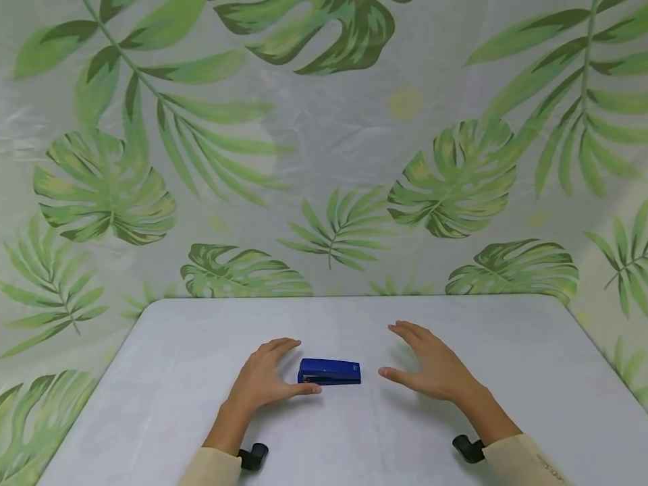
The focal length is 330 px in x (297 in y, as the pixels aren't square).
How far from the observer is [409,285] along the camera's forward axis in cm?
77.4

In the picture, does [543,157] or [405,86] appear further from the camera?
[543,157]

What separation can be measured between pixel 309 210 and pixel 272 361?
30.5 centimetres

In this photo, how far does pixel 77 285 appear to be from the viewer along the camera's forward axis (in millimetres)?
581

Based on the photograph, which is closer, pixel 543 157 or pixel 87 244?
pixel 543 157

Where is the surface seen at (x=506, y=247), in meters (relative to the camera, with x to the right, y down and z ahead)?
(0.382, 0.012, 0.677)

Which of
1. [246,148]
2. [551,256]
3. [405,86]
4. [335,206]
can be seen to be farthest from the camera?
[551,256]

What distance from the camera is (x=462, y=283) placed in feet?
2.496

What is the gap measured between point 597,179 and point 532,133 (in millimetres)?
180

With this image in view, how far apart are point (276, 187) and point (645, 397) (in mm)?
774

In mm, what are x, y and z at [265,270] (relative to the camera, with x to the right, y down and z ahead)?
(-130, 67, 732)

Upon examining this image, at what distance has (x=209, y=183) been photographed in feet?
1.936

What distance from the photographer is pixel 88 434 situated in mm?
548

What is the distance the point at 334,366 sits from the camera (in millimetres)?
604

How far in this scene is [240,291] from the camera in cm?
78.6

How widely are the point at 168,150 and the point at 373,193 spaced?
357 millimetres

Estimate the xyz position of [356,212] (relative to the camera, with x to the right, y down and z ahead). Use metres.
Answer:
(0.061, -0.063, 0.611)

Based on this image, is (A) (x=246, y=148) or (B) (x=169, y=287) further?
(B) (x=169, y=287)

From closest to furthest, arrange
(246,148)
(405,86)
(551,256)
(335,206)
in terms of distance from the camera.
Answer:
(405,86)
(246,148)
(335,206)
(551,256)

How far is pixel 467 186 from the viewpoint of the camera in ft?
1.904

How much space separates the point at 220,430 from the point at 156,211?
43.7 cm

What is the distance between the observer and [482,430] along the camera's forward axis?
44.3 centimetres

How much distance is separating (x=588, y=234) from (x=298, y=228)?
587mm
